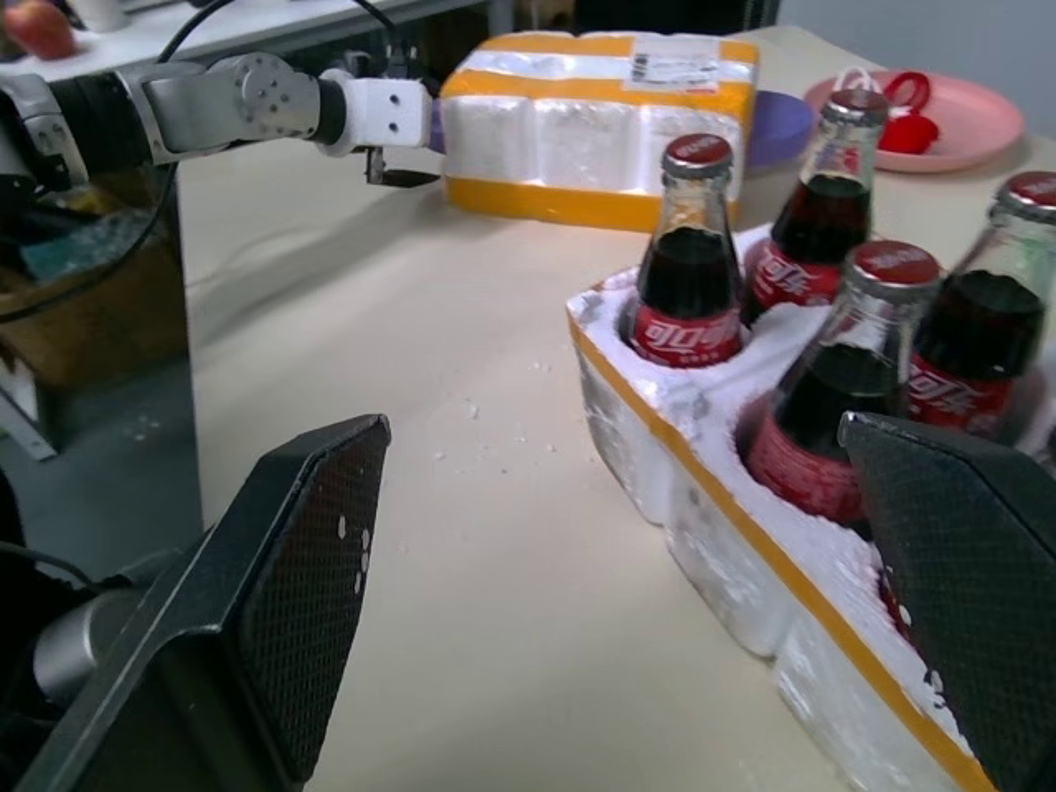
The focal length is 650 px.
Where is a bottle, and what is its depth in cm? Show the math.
Position in the image: (827, 215)
Edge pixels: (789, 198), (868, 232)
Size in the image = √((868 − 789)² + (232 − 198)²) = 86 px
Real size ≈ 4.3 cm
Depth = focal length × real size / size in the image = 650 × 4.3 / 86 = 32.5 cm
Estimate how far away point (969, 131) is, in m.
0.612
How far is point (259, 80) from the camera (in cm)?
43.2
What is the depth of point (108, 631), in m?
0.431
